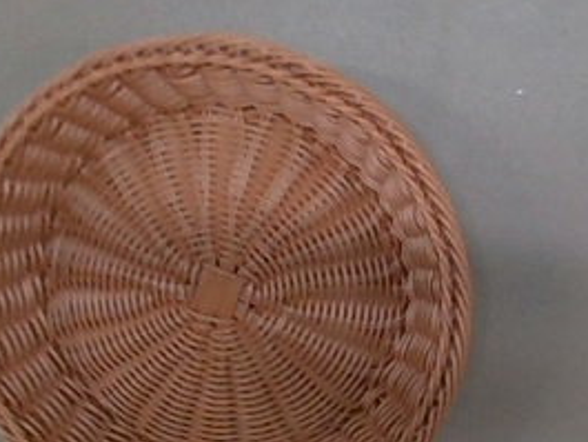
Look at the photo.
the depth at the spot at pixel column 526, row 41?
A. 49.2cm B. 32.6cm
A
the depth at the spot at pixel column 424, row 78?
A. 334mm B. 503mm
B
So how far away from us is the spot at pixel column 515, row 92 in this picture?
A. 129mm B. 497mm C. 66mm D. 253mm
B
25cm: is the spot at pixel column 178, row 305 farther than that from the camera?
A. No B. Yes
B
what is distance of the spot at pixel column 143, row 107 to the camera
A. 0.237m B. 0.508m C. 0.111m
B
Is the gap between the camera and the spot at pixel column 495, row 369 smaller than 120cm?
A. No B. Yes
B
